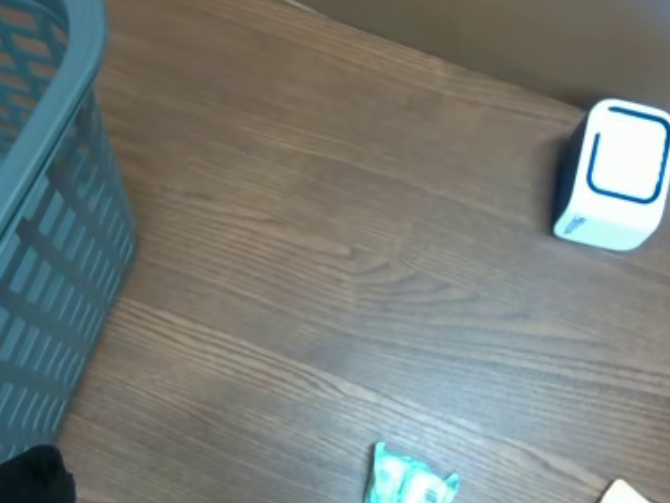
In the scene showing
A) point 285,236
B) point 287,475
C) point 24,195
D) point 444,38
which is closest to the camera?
point 24,195

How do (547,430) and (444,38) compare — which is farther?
(444,38)

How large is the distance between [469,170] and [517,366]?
21.0 cm

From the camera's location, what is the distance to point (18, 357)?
1.152 ft

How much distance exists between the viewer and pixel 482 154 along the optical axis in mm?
617

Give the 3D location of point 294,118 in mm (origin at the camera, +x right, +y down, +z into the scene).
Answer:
(-41, -139, 620)

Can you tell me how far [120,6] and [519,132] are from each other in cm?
46.0

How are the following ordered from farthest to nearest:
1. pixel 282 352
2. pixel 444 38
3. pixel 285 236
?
1. pixel 444 38
2. pixel 285 236
3. pixel 282 352

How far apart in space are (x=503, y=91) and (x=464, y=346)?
297 mm

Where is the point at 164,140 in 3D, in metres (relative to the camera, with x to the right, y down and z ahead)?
(-0.172, -0.112, 0.602)

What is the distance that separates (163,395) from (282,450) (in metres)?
0.116

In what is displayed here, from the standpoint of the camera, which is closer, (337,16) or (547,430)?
(547,430)

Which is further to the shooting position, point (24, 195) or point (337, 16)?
point (337, 16)

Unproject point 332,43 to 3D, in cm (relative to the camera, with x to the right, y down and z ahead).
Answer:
(-0.2, -23.1, 65.7)

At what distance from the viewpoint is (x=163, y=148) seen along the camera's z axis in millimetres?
598

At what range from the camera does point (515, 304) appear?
0.558m

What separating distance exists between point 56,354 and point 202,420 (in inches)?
5.71

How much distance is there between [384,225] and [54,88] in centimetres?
34.7

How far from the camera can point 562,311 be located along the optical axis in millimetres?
559

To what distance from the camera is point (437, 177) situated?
23.76 inches

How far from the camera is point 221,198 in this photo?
58.2cm

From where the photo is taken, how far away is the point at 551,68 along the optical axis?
0.622m

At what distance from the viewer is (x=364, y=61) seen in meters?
0.651
